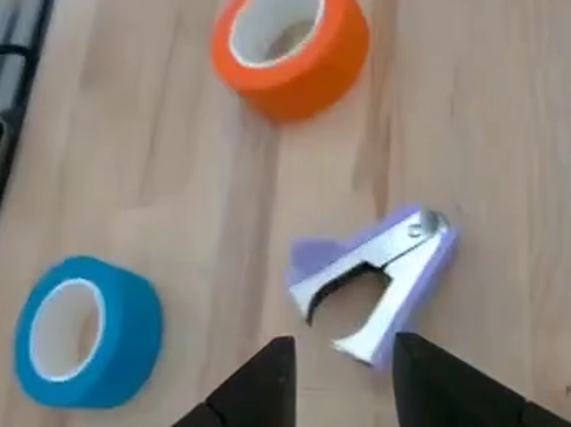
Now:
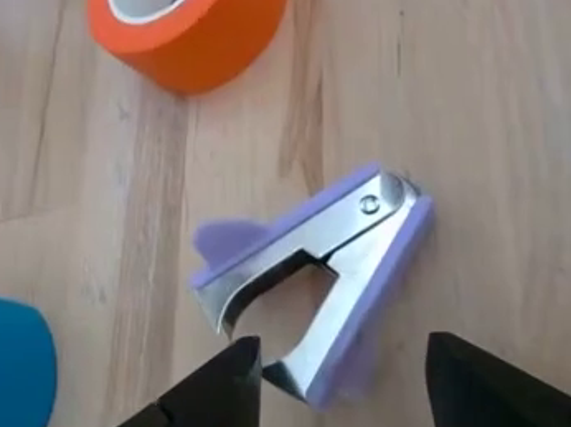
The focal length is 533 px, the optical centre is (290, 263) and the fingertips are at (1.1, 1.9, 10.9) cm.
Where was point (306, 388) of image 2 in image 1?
[370, 355]
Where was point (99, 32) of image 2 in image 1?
[223, 71]
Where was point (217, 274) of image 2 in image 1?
[302, 277]
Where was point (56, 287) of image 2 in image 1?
[165, 264]
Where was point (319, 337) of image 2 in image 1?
[378, 321]
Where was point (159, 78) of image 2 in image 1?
[264, 110]
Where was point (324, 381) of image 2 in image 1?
[382, 351]
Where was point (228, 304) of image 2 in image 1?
[310, 298]
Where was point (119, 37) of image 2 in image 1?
[239, 76]
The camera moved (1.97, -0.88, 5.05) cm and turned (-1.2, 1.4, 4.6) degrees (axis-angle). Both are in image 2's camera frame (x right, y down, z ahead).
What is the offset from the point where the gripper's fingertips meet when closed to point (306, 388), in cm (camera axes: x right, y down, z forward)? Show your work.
In image 1: (370, 355)
Lens distortion: small
Corrected for the turn = (370, 355) rotated by (1.2, -1.4, -4.6) degrees = (363, 337)
Disparity in x = 363 - 306 = 57 px
Pixels from centre = 363 - 290 = 73 px
Depth = (focal length * move right - pixels from centre * move ahead) / disparity = (533 * 1.97 - 73 * 5.05) / 57 = (1050.01 - 368.65) / 57 = 681.36 / 57 = 12.0 cm
Right of the camera = (x - centre x) * depth / focal length = (306 - 290) * 12.0 / 533 = 0.4 cm
Down from the camera = (y - centre y) * depth / focal length = (388 - 263) * 12.0 / 533 = 2.8 cm
From the fingertips = (right, down, depth) - fingertips = (0.4, 2.8, 12.0) - (1.1, 1.9, 10.9) = (-0.7, 0.9, 1.1) cm
Would the fingertips close on that exact spot? maybe
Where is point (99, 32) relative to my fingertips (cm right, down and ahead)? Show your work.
In image 1: (223, 71)
Lens distortion: small
Corrected for the turn = (223, 71) rotated by (1.2, -1.4, -4.6) degrees = (193, 64)
Disparity in x = 193 - 99 = 94 px
Pixels from centre = 193 - 290 = -97 px
Depth = (focal length * move right - pixels from centre * move ahead) / disparity = (533 * 1.97 - (-97) * 5.05) / 94 = (1050.01 - (-489.85)) / 94 = 1539.86 / 94 = 16.4 cm
Right of the camera = (x - centre x) * depth / focal length = (99 - 290) * 16.4 / 533 = -5.9 cm
Down from the camera = (y - centre y) * depth / focal length = (32 - 263) * 16.4 / 533 = -7.1 cm
From the fingertips = (right, down, depth) - fingertips = (-5.9, -7.1, 16.4) - (1.1, 1.9, 10.9) = (-7.0, -9.0, 5.5) cm
Would the fingertips close on that exact spot? no
